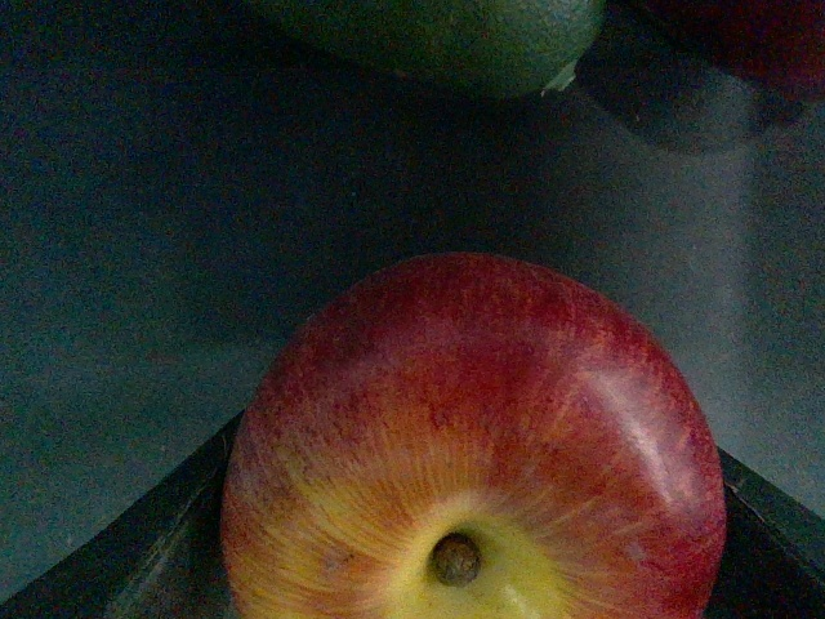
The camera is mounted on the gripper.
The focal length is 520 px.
Input: from the fingertips, is the apple seen at (476, 437) under 0.03m away
Output: Nope
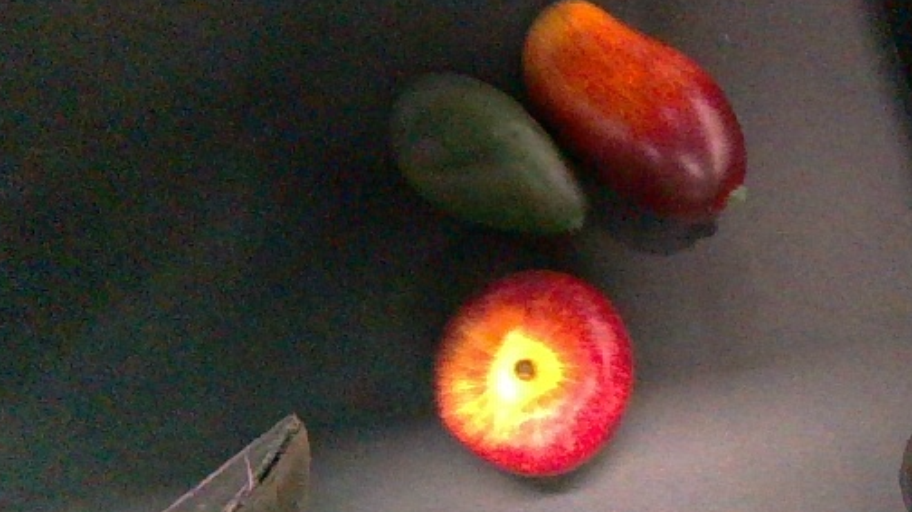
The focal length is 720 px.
Input: from the fingertips, is the dull green fruit seen at (487, 158) under 0.4m away
Output: Yep
